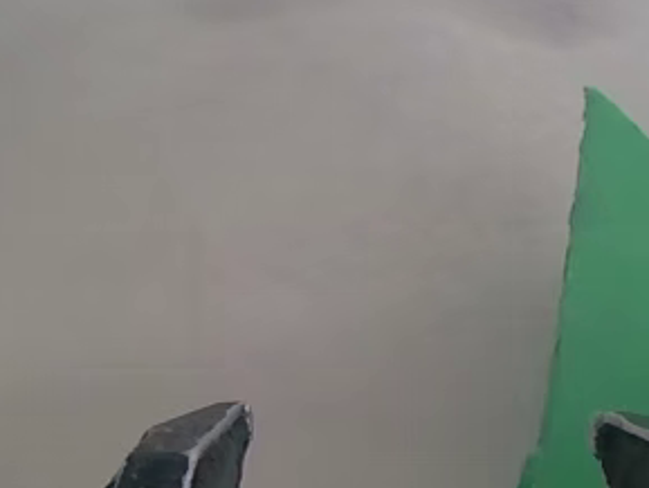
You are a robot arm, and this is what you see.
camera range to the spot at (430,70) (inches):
7
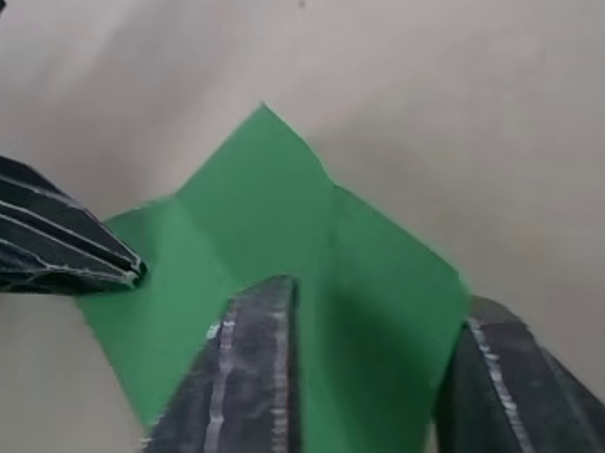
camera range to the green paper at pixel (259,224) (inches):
6
